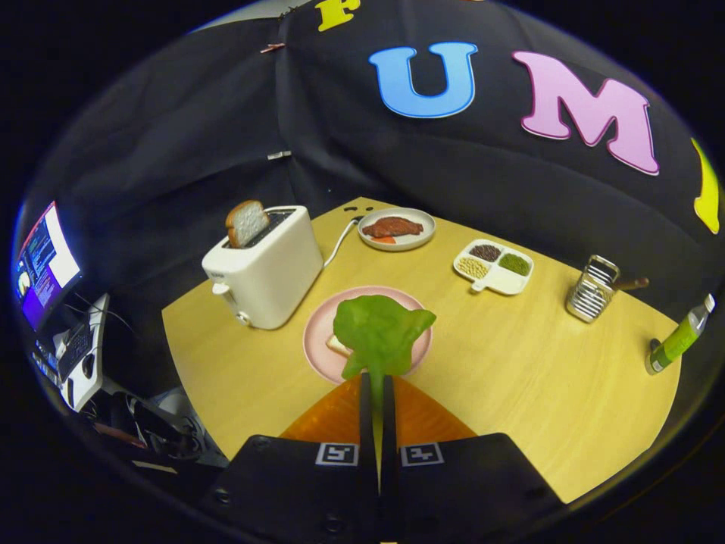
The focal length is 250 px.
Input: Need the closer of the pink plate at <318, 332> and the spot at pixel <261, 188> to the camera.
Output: The pink plate at <318, 332>
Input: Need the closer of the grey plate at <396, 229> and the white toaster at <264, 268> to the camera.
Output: The white toaster
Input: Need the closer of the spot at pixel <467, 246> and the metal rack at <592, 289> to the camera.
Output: The metal rack at <592, 289>
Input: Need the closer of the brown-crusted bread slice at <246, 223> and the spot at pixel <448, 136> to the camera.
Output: The brown-crusted bread slice at <246, 223>
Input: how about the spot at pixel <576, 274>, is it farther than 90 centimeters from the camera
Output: No
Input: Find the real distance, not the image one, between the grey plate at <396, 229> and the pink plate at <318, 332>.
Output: 36.8 centimeters
